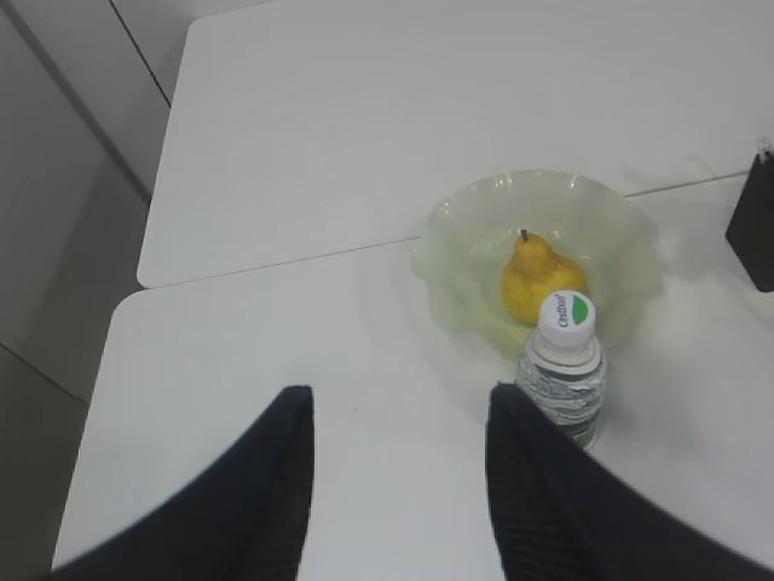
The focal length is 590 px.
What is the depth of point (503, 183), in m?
0.613
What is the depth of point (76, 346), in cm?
120.7
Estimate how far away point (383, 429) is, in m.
0.517
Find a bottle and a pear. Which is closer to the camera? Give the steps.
Bottle: at (562, 362), depth ≈ 37.0 cm
Pear: at (538, 271), depth ≈ 50.6 cm
Comparison: 37.0 < 50.6
Closer: bottle
